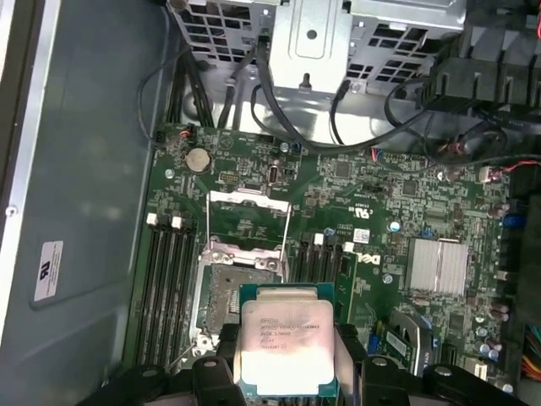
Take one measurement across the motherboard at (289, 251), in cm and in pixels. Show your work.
Physical span ≈ 30.3 cm
Edge pixels: (138, 245), (497, 261)
Apparent span = √((497 − 138)² + (261 − 245)²) = 359 px
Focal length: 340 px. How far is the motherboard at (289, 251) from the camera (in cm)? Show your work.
Distance = focal length × physical span / apparent span = 340 × 30.3 / 359 = 28.7 cm
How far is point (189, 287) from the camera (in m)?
0.28
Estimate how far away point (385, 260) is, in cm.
28.1
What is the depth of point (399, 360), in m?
0.22
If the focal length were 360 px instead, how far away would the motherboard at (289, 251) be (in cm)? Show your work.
Distance = focal length × physical span / apparent span = 360 × 30.3 / 359 = 30.4 cm
